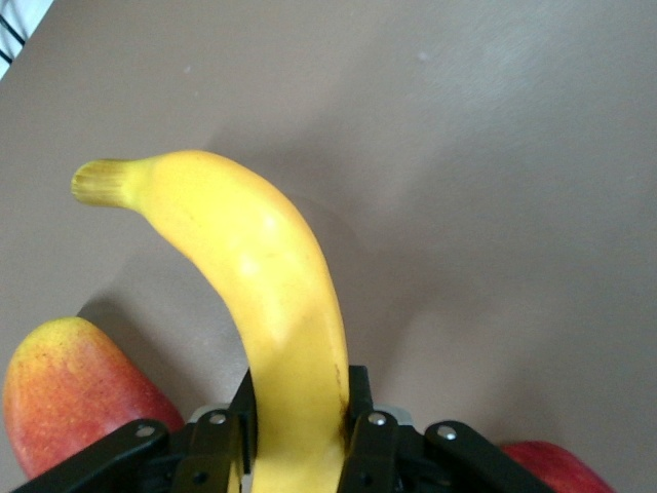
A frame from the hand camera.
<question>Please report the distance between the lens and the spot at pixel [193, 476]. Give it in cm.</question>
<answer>About 8.7 centimeters.</answer>
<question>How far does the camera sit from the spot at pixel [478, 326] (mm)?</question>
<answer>It's 208 millimeters away.</answer>
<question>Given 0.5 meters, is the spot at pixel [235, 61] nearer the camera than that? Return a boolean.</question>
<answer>true</answer>
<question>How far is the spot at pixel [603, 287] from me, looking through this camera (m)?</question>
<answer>Estimated at 0.203 meters.</answer>
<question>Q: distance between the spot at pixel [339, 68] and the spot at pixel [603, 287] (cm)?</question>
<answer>Looks like 17.9 centimeters.</answer>
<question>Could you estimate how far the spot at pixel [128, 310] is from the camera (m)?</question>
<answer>Approximately 0.225 meters.</answer>
